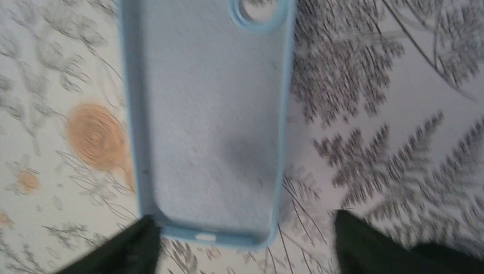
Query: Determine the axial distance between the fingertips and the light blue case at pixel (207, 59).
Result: Only counting the approach direction, the light blue case is forward of the fingertip plane by 0.047 meters.
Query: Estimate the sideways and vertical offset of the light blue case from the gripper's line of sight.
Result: The gripper is lined up with the light blue case once it moves 0.020 meters to the left and 0.056 meters up.
